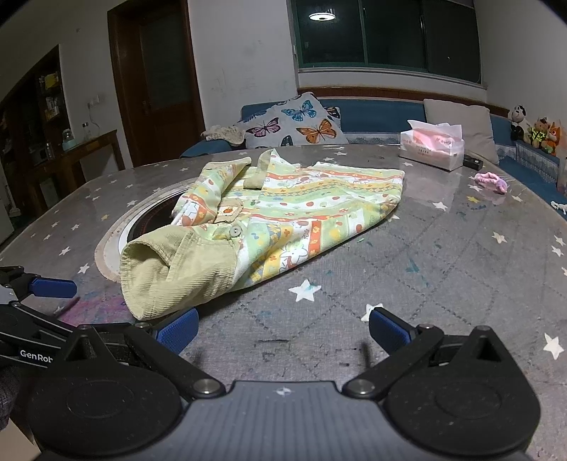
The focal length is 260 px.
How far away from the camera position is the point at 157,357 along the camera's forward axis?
6.6cm

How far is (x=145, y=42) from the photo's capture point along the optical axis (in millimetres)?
1673

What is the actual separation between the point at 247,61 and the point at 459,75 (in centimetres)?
220.4

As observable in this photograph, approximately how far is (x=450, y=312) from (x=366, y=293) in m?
0.070

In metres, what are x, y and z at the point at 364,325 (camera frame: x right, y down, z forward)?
(0.057, 0.056, 0.174)

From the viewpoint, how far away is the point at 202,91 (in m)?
1.797

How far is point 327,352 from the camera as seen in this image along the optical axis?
160mm

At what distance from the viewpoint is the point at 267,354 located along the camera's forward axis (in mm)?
164

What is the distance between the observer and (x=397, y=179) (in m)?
0.355

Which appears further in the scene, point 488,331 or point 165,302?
point 165,302

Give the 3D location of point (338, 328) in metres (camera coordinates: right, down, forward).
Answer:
(0.039, 0.057, 0.175)

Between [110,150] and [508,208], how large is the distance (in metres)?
2.912

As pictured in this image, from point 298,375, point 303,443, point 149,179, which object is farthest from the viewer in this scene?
point 149,179

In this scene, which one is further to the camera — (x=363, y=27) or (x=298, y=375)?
(x=363, y=27)

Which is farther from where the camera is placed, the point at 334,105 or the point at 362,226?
the point at 334,105

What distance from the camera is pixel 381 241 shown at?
0.253 metres

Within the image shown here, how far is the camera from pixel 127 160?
2173mm

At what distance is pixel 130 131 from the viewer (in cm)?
200.5

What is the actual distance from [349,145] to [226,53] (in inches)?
67.79

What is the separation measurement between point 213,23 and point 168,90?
77.3cm

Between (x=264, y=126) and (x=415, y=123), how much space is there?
4.128 feet

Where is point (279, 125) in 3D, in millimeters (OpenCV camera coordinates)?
(-23, -740, 1506)

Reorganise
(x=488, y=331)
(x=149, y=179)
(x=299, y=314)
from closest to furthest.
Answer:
(x=488, y=331), (x=299, y=314), (x=149, y=179)
